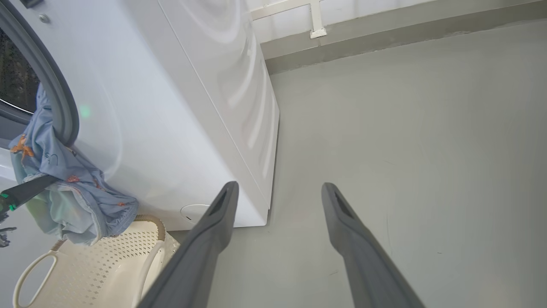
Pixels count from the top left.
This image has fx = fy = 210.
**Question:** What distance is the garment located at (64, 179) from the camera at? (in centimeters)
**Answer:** It's about 28.6 cm away.

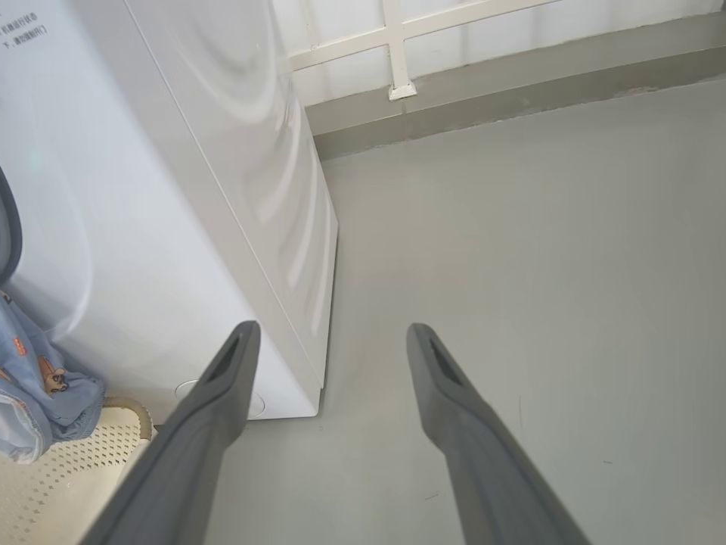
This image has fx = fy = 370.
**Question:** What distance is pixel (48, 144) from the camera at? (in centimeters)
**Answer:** It's about 19.8 cm away.

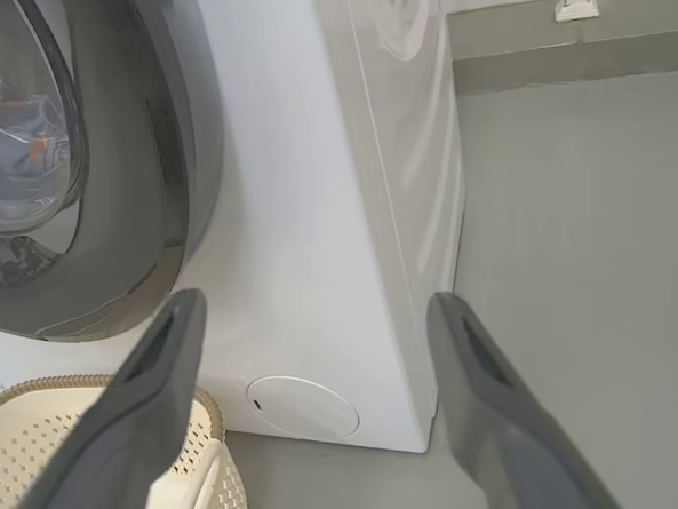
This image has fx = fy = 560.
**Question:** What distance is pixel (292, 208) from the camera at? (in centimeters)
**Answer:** It's about 32.8 cm away.

